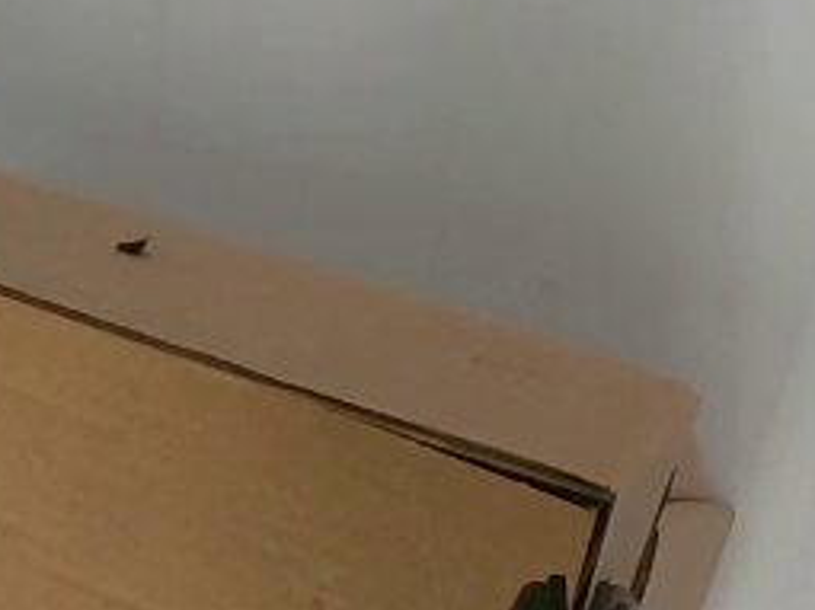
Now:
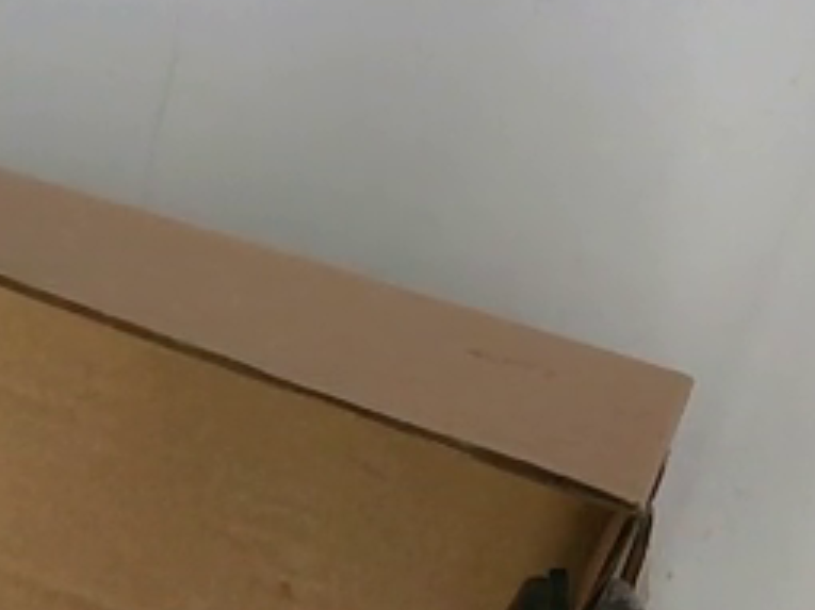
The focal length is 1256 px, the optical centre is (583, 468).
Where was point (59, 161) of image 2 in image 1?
[75, 82]
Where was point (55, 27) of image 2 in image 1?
out of view
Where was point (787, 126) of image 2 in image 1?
out of view
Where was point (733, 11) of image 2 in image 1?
out of view
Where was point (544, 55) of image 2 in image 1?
out of view
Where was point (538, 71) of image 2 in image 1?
out of view
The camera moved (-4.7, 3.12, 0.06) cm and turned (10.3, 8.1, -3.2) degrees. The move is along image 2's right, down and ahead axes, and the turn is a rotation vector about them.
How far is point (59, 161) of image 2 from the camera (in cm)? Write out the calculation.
Match in image 1: (75, 82)
Lens distortion: small
Corrected for the turn = (75, 82) rotated by (-10.3, -8.1, 3.2) degrees = (-102, 268)
Shift in x = -102 − 59 = -161 px
Pixels from centre = -102 − 583 = -685 px
Depth = (focal length × move right − pixels from centre × move ahead) ÷ shift = (1256 × (-4.7) − (-685) × 0.06) ÷ (-161) = (-5903.2 − (-41.1)) ÷ (-161) = -5862.1 ÷ (-161) = 36.4 cm
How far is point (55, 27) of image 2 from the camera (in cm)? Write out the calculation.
Match in image 1: out of view, so can't triangulate
Depth by eye ≈ 37.2 cm
